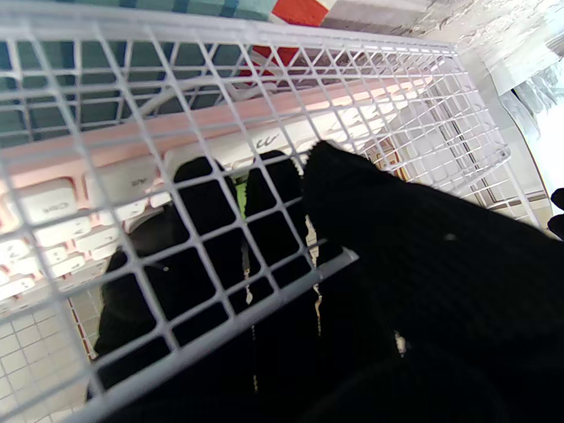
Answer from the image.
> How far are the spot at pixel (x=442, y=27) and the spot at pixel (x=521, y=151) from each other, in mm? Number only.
693
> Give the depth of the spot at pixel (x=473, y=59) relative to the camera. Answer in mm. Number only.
333
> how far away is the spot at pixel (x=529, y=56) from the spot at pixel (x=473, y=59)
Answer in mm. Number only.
184
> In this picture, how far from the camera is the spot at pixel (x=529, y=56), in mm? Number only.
432
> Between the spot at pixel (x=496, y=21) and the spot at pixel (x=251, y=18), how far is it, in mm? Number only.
241
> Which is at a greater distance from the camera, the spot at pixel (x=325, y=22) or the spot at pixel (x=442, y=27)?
spot at pixel (x=442, y=27)
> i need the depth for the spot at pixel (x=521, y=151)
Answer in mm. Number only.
737
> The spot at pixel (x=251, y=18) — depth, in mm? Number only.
139
